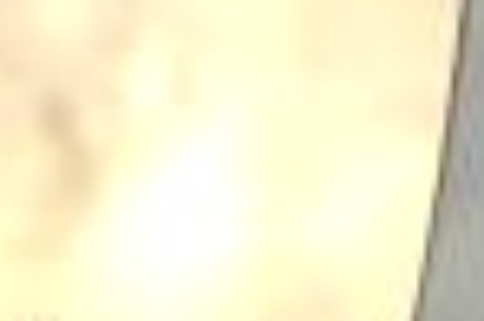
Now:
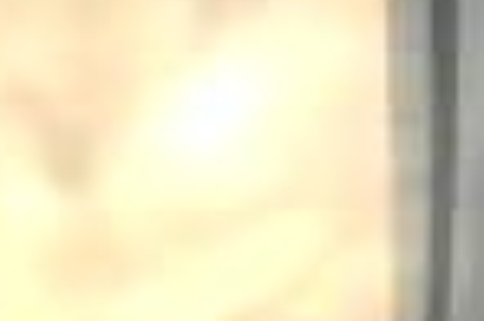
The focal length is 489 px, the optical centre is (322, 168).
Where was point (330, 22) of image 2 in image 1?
[409, 53]
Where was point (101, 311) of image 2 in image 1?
[179, 229]
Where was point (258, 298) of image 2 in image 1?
[309, 256]
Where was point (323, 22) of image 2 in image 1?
[405, 52]
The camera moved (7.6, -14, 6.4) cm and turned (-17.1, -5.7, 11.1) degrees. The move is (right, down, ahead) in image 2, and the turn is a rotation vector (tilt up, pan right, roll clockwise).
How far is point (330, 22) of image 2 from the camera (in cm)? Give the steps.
Match in image 1: (409, 53)
Lens distortion: small
Without the rotation = (409, 53) rotated by (17.1, 5.7, -11.1) degrees = (432, -145)
Parallax in y = -145 − 22 = -167 px
Pixels from centre = -145 − 168 = -313 px
Depth = (focal length × move down − pixels from centre × move ahead) / parallax = (489 × (-14) − (-313) × 6.4) / (-167) = (-6846 − (-2003.2)) / (-167) = -4842.8 / (-167) = 29.0 cm
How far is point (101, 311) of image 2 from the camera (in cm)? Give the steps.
Match in image 1: (179, 229)
Lens distortion: too large to triangulate
Estimated depth ≈ 30.2 cm
